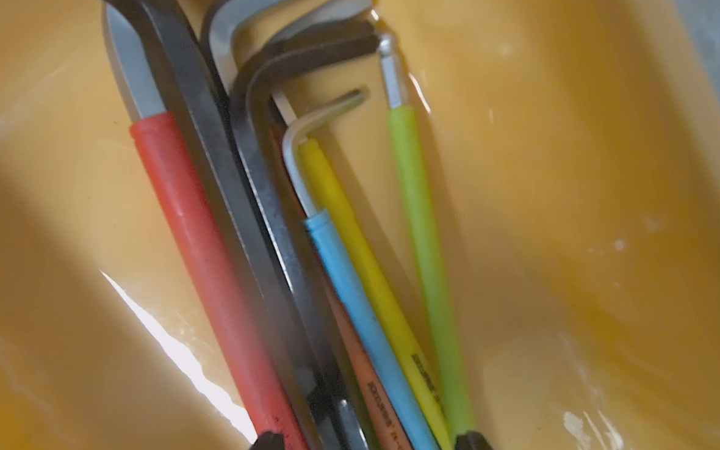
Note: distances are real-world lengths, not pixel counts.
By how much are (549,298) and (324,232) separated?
7.2 centimetres

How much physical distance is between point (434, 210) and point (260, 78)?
5.7cm

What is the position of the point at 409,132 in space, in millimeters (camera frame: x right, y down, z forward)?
(14, -23, 110)

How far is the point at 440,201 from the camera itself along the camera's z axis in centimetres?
11.7

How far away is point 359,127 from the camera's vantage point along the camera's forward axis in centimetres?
11.1

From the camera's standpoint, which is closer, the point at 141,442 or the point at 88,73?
the point at 88,73

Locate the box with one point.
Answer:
[625,82]

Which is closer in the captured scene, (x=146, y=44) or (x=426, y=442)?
(x=146, y=44)

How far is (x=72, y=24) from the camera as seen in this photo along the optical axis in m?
0.102

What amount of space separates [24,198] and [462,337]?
0.128m

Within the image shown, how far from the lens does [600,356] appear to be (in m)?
0.129

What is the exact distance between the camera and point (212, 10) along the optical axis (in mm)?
95

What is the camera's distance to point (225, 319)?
0.356 ft

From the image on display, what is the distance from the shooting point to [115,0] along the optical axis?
8.7 cm

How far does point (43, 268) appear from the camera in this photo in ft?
0.382

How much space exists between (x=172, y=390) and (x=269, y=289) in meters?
0.048

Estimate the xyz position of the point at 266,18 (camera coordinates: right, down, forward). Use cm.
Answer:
(-2.3, -4.7, 9.9)
